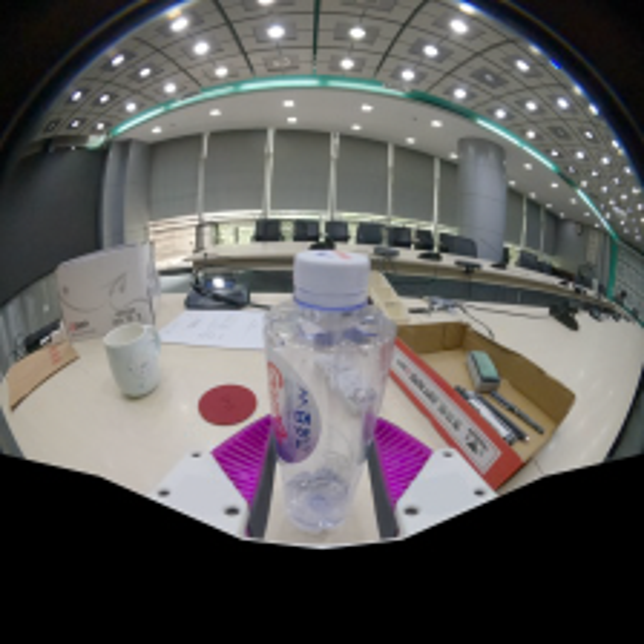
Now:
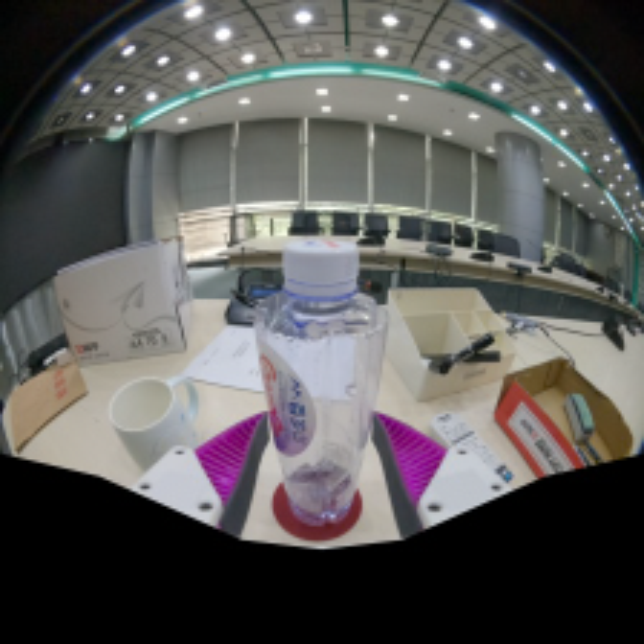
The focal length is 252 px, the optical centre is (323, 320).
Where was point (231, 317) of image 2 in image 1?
[189, 303]
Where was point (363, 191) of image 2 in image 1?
[325, 199]
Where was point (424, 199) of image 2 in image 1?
[385, 206]
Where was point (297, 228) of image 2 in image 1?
[259, 236]
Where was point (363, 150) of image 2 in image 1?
[326, 160]
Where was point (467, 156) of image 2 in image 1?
[429, 162]
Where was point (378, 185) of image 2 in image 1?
[340, 193]
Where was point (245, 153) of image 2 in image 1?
[213, 163]
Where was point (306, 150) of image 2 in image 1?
[271, 160]
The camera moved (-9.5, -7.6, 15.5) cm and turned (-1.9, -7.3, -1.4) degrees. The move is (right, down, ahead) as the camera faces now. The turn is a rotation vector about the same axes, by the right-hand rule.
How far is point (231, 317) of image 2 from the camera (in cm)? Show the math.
In image 1: (189, 303)
Lens distortion: too large to triangulate
Estimated depth ≈ 57.1 cm
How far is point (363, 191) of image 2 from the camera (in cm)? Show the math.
In image 1: (325, 199)
Lens distortion: too large to triangulate
Estimated depth ≈ 462.9 cm
